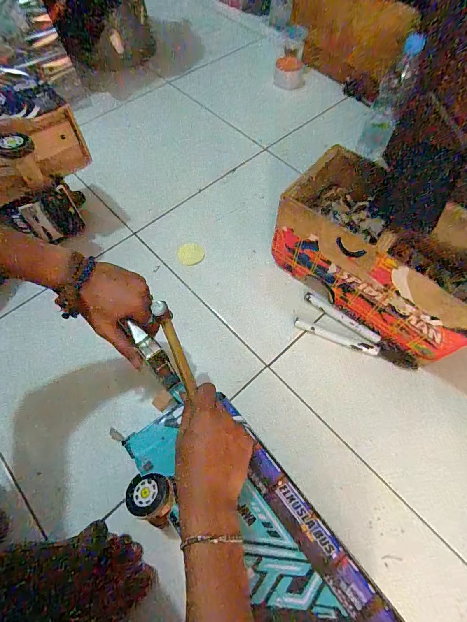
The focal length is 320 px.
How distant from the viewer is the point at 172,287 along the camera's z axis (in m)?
0.629

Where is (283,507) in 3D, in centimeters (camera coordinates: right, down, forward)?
(5.7, 22.5, 36.2)

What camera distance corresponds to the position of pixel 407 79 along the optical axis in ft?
2.014

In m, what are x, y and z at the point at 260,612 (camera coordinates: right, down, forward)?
(0.027, 0.303, 0.318)

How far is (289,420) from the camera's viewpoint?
1.667 ft

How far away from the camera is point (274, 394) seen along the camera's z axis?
0.527m

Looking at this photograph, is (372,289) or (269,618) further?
(372,289)

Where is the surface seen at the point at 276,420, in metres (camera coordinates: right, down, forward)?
(0.068, 0.176, 0.509)

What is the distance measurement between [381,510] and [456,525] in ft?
0.346

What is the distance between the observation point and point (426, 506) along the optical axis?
0.454m

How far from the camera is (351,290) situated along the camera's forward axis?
537 millimetres

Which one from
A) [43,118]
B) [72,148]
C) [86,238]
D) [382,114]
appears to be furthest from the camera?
[382,114]

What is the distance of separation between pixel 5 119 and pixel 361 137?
74.1 centimetres

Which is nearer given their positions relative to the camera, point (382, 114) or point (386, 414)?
point (386, 414)

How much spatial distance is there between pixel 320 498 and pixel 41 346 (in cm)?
52.8

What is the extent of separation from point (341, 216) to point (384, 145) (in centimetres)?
34.8

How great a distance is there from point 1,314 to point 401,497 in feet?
2.383

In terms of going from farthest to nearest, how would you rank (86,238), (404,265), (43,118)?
1. (86,238)
2. (43,118)
3. (404,265)

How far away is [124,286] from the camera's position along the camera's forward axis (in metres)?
0.392

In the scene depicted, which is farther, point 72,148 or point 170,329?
point 72,148

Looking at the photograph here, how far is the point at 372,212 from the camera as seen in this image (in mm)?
552

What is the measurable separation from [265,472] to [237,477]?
6.5 centimetres

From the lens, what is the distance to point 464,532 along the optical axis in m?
0.443
